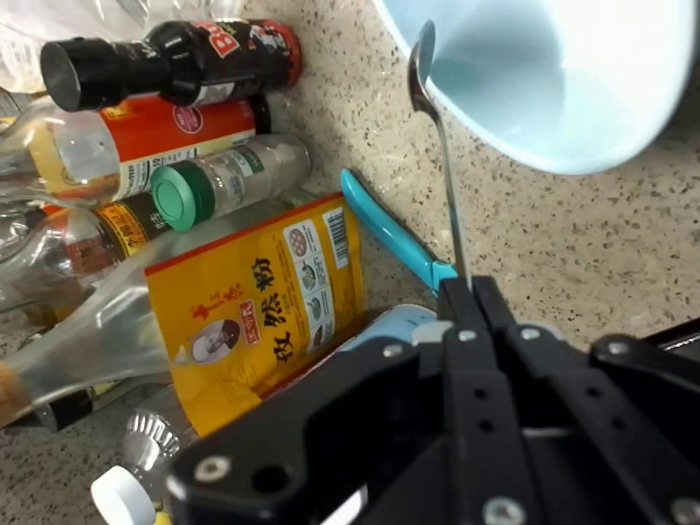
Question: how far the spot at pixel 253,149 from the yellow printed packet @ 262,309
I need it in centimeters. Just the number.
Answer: 11.1

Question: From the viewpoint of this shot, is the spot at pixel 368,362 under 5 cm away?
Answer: no

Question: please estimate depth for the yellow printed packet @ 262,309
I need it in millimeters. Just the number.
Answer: 346

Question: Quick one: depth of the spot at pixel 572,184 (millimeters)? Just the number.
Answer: 297

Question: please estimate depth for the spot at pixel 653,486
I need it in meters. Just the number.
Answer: 0.071

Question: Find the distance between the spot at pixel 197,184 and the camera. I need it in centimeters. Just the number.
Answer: 32.6

